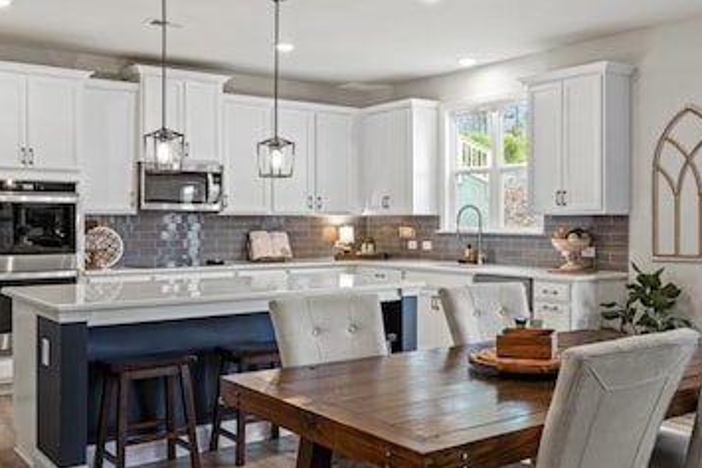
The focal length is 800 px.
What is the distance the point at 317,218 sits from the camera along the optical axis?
790 centimetres

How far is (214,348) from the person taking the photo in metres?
4.35

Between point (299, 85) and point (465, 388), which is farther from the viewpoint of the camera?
point (299, 85)

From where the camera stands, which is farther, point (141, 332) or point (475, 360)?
point (141, 332)

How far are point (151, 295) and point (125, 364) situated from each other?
371 mm

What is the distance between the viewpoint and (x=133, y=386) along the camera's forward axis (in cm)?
419

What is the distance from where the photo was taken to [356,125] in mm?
7759

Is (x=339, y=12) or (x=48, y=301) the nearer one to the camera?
(x=48, y=301)

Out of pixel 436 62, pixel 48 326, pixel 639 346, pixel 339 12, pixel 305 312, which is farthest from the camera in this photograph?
pixel 436 62

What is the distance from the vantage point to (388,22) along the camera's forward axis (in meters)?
5.42

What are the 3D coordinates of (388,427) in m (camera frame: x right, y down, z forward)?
(0.10, 0.50, 2.06)

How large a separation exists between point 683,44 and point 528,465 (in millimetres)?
3594

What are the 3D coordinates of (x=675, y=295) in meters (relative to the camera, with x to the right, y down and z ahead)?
(2.14, 0.40, 5.15)

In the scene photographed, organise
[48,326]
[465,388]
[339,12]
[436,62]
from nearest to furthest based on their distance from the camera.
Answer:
1. [465,388]
2. [48,326]
3. [339,12]
4. [436,62]

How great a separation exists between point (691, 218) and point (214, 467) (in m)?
3.40

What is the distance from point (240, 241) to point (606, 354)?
5.71 m

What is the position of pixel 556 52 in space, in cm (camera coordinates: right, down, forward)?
(160, -141, 611)

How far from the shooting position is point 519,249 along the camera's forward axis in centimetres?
655

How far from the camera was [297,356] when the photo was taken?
2991mm

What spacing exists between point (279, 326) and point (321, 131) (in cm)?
473

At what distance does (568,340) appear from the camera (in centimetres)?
334

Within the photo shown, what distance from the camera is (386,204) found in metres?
7.43

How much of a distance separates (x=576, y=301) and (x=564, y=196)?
84 cm
